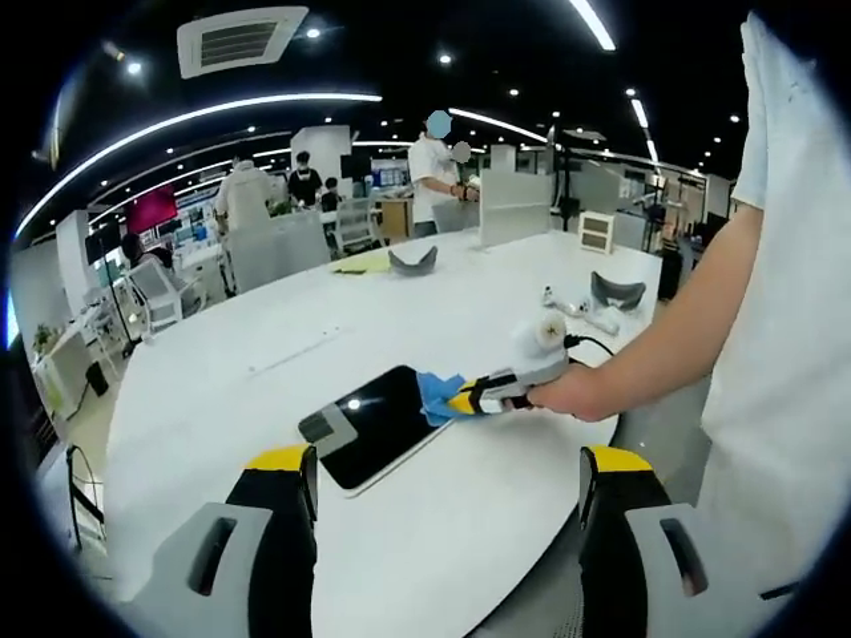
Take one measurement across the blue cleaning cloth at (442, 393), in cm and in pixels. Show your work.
Actual size ~ 6.9 cm
Endpoints: (438, 376), (448, 420)
Apparent size = sqrt((448 - 438)**2 + (420 - 376)**2) = 45 px
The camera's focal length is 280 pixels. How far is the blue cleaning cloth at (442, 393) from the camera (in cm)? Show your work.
Depth = focal length * actual size / apparent size = 280 * 6.9 / 45 = 42.9 cm
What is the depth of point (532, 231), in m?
1.553
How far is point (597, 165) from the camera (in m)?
4.485
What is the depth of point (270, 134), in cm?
400.4
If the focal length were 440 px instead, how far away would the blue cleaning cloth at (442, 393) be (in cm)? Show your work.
Depth = focal length * actual size / apparent size = 440 * 6.9 / 45 = 67.5 cm
